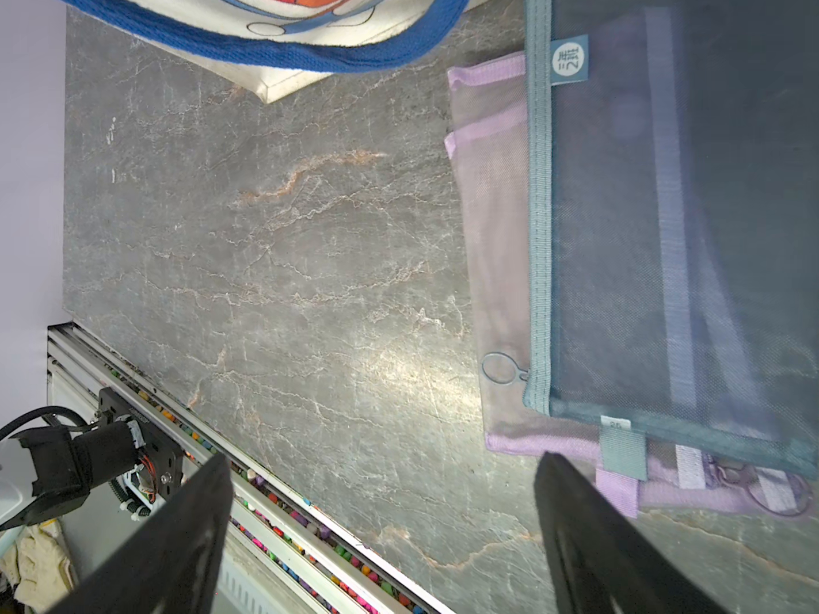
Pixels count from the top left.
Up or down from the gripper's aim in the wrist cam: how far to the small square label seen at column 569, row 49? Up 8.9 cm
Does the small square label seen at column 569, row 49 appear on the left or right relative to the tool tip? Right
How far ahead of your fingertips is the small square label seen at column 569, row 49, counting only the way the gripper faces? ~16.4 cm
